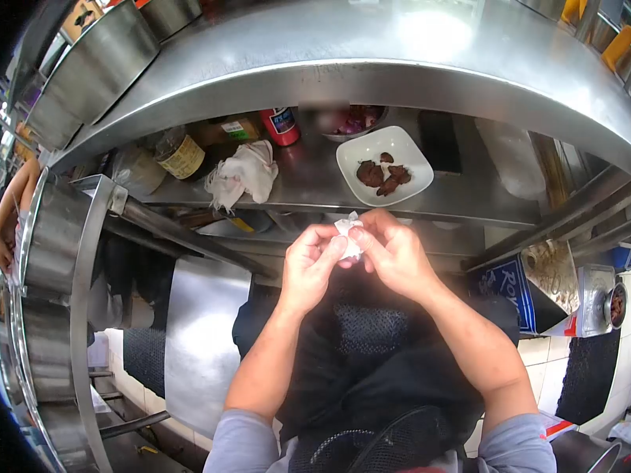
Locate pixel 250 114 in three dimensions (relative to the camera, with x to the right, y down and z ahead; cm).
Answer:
(-14.5, -26.0, 46.3)

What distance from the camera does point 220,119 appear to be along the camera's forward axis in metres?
0.48

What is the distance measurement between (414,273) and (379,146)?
265 millimetres

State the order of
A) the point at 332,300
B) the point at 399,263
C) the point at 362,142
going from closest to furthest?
the point at 399,263, the point at 362,142, the point at 332,300

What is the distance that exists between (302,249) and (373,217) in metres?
0.10

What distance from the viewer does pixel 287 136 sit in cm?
48.1

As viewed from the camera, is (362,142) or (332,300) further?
(332,300)

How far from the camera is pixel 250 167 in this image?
424 millimetres

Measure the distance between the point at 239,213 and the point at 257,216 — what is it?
0.188 feet

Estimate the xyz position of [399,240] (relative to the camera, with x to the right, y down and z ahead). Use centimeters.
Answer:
(10.0, 0.5, 27.6)

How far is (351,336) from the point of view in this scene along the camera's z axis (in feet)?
2.72

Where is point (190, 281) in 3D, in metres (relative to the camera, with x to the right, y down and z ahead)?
(-0.485, 0.172, 0.839)

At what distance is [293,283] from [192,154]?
1.259ft

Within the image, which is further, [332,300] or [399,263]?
[332,300]

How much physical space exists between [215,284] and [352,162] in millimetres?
699

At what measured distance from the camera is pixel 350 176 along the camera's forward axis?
1.422ft

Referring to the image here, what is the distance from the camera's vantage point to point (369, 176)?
41.8cm

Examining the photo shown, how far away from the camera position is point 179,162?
1.501 ft

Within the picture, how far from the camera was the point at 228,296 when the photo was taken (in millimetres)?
841

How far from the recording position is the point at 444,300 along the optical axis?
0.27m

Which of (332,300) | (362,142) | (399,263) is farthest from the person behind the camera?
(332,300)

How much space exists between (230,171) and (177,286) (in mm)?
597
